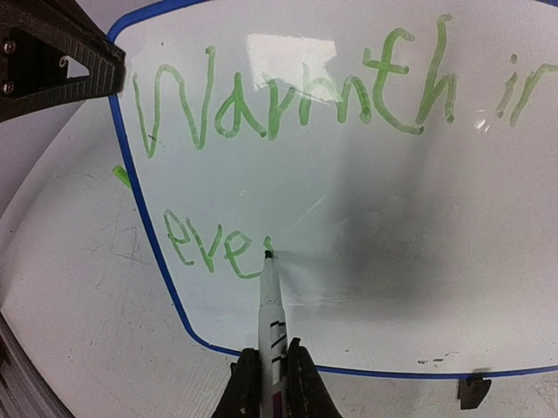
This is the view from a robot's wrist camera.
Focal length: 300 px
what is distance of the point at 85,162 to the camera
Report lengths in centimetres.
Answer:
39.5
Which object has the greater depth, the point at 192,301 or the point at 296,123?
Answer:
point at 192,301
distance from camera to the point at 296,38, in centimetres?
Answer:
9.1
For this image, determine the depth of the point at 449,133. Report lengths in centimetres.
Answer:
9.2
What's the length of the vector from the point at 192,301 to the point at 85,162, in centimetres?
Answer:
34.7
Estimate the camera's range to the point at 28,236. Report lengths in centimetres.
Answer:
35.2
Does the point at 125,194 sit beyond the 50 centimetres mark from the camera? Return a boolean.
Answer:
False
